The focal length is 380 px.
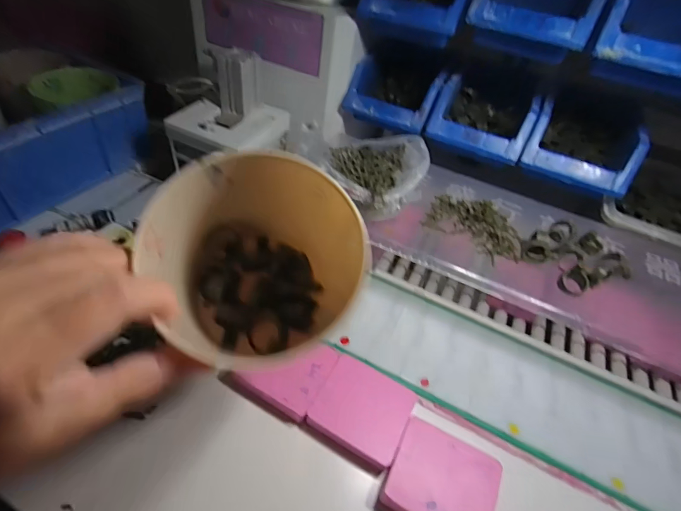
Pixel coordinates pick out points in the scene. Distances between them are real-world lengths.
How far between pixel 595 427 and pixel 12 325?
1.618ft

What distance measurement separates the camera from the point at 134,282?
15.8 cm

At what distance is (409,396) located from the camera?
391 millimetres

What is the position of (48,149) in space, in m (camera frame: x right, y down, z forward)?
(-0.384, -0.139, 0.478)

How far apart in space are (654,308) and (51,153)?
0.762 metres

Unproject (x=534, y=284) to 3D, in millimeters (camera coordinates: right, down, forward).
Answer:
(251, 38, 510)

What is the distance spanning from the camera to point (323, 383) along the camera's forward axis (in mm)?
386

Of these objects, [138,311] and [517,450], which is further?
[517,450]

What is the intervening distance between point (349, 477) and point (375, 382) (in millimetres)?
90

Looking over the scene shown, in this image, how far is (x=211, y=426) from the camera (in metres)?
0.363

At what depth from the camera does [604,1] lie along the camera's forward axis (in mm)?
395

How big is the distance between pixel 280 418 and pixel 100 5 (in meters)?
1.017

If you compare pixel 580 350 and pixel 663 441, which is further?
pixel 580 350

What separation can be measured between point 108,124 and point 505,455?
647 millimetres

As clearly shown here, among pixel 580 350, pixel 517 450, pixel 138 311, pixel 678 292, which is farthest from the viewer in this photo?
pixel 580 350

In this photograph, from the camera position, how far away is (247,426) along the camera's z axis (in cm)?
36.5

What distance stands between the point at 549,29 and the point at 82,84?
2.117 feet

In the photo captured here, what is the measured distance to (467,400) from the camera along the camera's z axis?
418 millimetres

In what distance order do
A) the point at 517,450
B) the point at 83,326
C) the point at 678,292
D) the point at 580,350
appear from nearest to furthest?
the point at 83,326 → the point at 517,450 → the point at 678,292 → the point at 580,350

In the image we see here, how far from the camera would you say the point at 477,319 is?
490 mm

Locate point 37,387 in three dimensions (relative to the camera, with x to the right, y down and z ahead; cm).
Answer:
(-10.7, 4.7, 12.9)

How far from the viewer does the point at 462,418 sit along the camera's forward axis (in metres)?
0.401

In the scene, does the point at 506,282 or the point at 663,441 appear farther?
the point at 506,282
